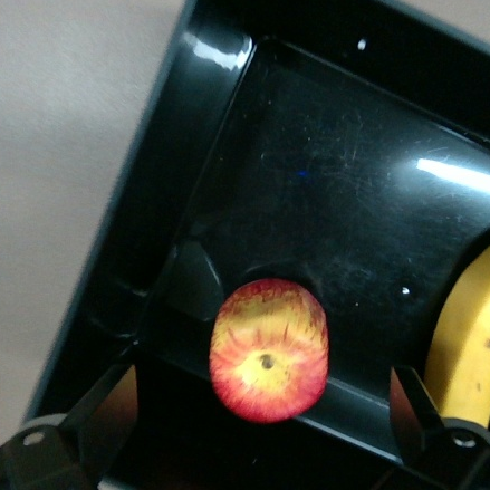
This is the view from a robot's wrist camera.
<question>From the camera's view, which way should the banana not be slid if it is meant to get closer to the apple sideways: right or left? Return JSON.</question>
<answer>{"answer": "right"}</answer>
<question>From the viewpoint of someone facing the lens, which side is the banana on when compared to the apple, left or right? Return JSON.</question>
<answer>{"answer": "left"}</answer>
